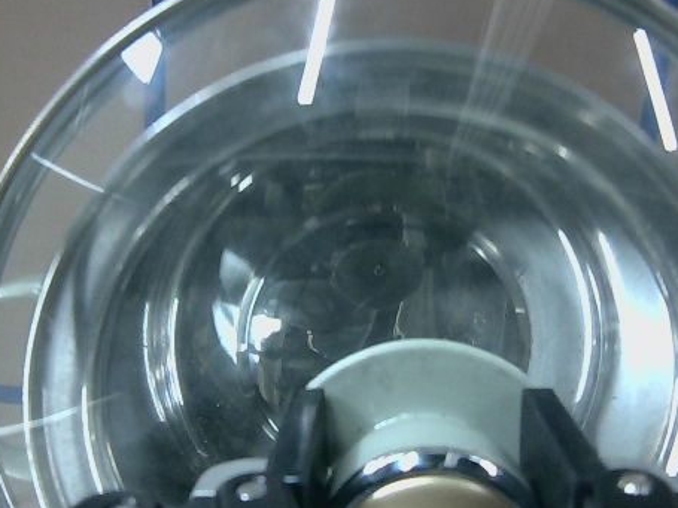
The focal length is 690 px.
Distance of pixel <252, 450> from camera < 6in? Nope
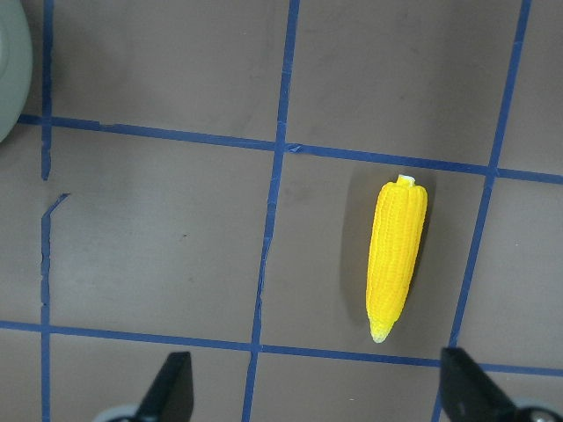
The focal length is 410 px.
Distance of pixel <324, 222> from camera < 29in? Yep
